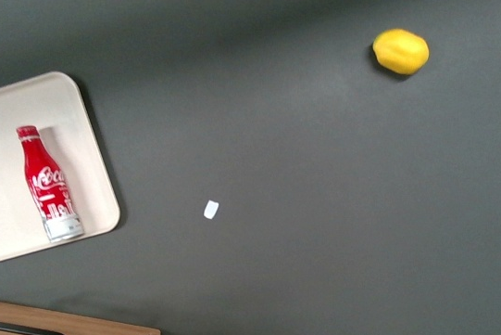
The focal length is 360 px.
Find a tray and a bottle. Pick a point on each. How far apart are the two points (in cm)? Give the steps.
Tray: pixel (45, 101), depth ≈ 58.4 cm
Bottle: pixel (45, 180), depth ≈ 55.9 cm
Gap across the image ≈ 13.4 cm
Depth gap = 58.4 − 55.9 = 2.5 cm
Distance = √(gap across the image² + depth gap²) = √(13.4² + 2.5²) = 13.6 cm
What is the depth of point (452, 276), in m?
0.606
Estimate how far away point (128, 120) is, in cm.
58.6
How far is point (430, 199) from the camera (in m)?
0.589
